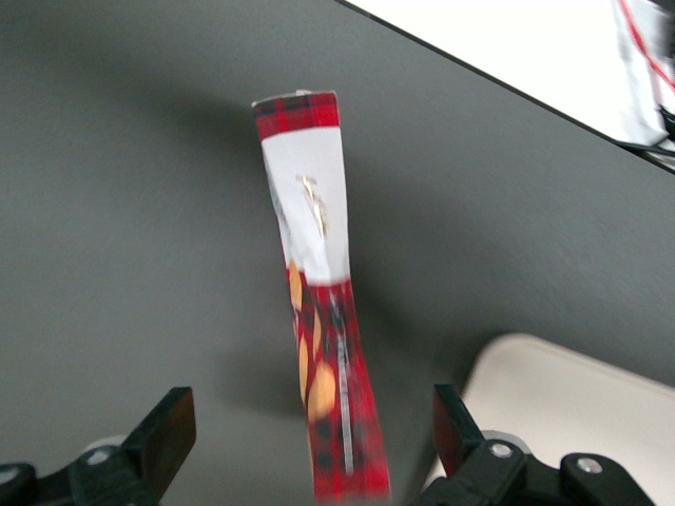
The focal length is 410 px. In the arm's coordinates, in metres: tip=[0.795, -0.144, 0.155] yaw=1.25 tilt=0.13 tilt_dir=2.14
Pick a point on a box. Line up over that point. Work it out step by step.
Box: pixel (322, 348)
Going straight down, the gripper lands at: (308, 351)
Error right in the picture ≈ 0.006 m
Error up in the picture ≈ 0.003 m
Picture right, in the arm's axes = (cos(yaw), sin(yaw)) = (cos(1.25), sin(1.25)) = (0.315, 0.949)
Picture up, in the arm's axes = (-sin(yaw), cos(yaw)) = (-0.949, 0.315)
Move = error right × picture right + error up × picture up = 0.006 × (0.315, 0.949) + 0.003 × (-0.949, 0.315) = (-0.001, 0.007) m
Target = tip + move = (0.795, -0.144) + (-0.001, 0.007) = (0.794, -0.137) m
Length of the move = √((-0.001)² + 0.007²) = 0.007 m
Lined up before the move (within 0.02 m)? 0.007 < 0.02, so yes
